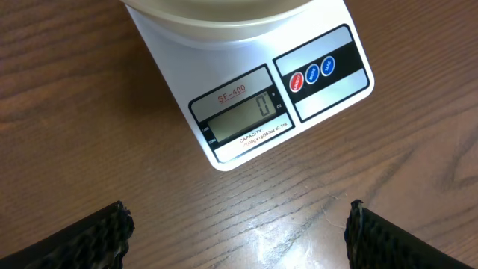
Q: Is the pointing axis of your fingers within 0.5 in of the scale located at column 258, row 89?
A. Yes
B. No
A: B.
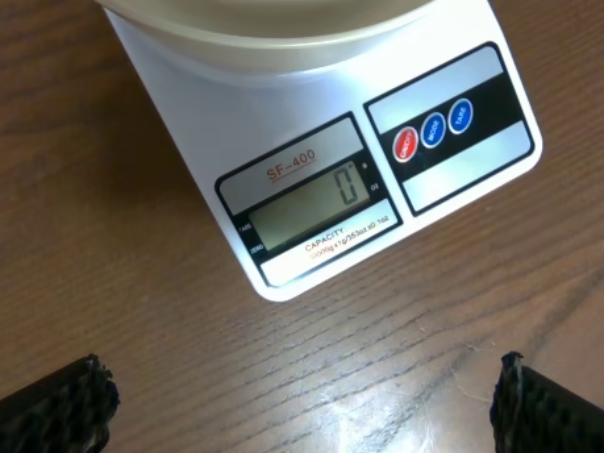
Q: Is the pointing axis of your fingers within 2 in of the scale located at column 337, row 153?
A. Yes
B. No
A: A.
